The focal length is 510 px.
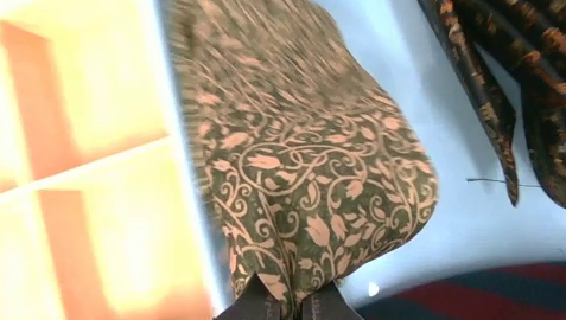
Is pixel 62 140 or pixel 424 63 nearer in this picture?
pixel 424 63

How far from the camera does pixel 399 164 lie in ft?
0.424

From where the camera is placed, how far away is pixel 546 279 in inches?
9.24

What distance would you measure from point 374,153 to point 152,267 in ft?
0.760

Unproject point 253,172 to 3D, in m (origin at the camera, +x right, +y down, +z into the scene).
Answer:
(-0.007, 0.003, 0.117)

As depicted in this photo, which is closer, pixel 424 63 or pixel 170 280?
pixel 424 63

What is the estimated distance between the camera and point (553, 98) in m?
0.210

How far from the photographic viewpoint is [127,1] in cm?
32.5

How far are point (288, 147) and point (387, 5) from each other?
7.83 inches

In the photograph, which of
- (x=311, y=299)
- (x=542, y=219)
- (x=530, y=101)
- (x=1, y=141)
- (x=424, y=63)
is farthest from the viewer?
(x=1, y=141)

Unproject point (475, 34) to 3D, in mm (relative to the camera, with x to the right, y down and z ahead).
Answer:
(90, -58, 242)

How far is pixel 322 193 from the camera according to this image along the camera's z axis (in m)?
0.116

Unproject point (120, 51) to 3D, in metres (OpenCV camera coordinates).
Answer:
(-0.102, -0.068, 0.335)

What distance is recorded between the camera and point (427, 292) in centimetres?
26.2

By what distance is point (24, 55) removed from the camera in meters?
0.333

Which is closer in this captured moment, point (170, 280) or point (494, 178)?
point (494, 178)

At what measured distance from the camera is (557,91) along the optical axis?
0.207m

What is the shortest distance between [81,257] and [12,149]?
95 mm

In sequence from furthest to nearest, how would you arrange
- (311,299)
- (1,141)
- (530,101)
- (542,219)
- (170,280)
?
(1,141) → (170,280) → (542,219) → (530,101) → (311,299)

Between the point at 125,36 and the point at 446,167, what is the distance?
0.698 ft

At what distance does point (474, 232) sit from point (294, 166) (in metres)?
0.187

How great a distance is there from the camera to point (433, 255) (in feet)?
0.907

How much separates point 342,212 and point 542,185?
18.1 centimetres
